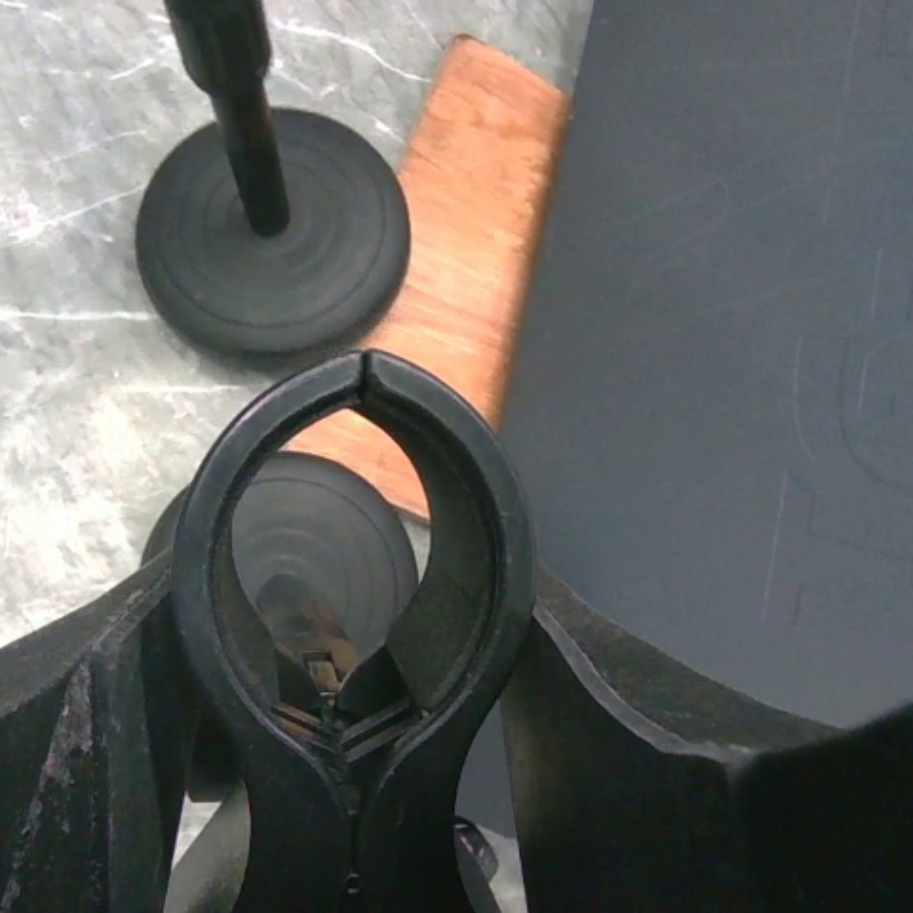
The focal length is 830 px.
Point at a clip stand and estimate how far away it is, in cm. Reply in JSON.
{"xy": [274, 229], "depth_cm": 31.8}
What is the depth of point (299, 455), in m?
0.334
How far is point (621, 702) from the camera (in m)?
0.075
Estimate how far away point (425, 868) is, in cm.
10.7
